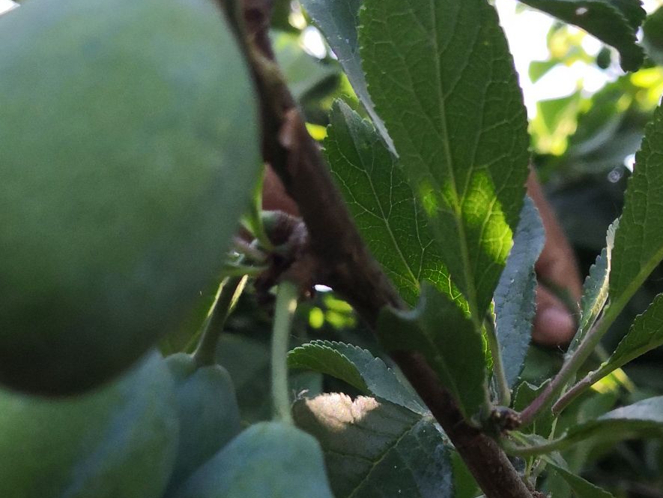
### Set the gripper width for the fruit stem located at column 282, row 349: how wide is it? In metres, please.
about 0.002 metres

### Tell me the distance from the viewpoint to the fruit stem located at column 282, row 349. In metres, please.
about 0.243 metres

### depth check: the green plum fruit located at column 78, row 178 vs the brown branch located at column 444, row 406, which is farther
the brown branch

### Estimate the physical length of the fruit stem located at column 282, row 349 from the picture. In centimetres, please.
about 1.8 centimetres

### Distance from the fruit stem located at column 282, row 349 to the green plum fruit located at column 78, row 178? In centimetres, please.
about 5.5 centimetres

